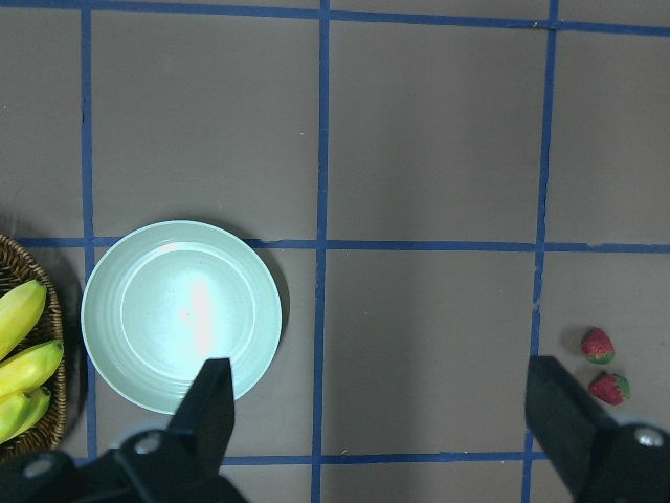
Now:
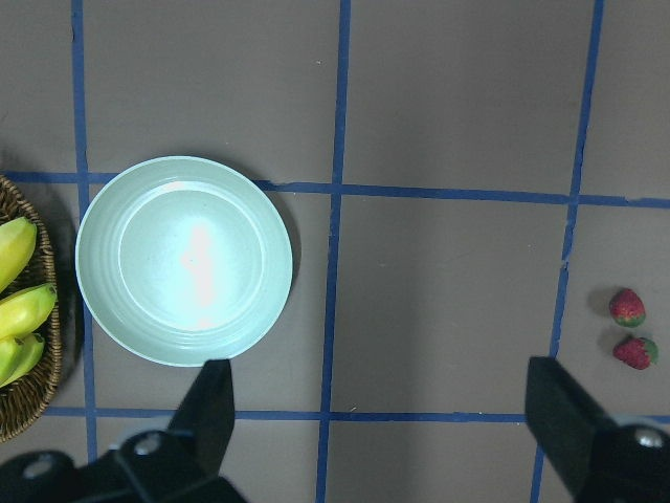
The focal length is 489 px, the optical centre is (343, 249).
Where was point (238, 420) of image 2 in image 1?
[233, 466]
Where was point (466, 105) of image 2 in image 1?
[435, 166]
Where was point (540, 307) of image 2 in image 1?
[516, 348]
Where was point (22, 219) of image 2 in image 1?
[33, 282]
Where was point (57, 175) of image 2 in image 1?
[65, 240]
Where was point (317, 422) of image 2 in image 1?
[309, 466]
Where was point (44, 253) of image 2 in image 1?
[52, 312]
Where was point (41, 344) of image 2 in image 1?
[47, 397]
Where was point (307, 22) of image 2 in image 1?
[290, 98]
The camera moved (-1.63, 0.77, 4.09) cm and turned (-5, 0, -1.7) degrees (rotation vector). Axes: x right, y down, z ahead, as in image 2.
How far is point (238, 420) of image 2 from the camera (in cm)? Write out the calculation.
Same point in image 1: (233, 466)
Lens distortion: small
With the camera's turn undone = (233, 466) rotated by (5, 0, 1.7) degrees = (231, 414)
Shift in x = 231 - 238 = -7 px, too small to triangulate
Depth ~ 50.5 cm
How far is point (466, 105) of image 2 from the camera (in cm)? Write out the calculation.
Same point in image 1: (435, 166)
Lens distortion: small
With the camera's turn undone = (435, 166) rotated by (5, 0, 1.7) degrees = (440, 124)
Shift in x = 440 - 466 = -26 px
Pixels from centre = 440 - 343 = 97 px
Depth = (focal length * move right - pixels from centre * move ahead) / shift = (489 * (-1.63) - 97 * 4.09) / (-26) = (-797.07 - 396.73) / (-26) = -1193.8 / (-26) = 45.9 cm
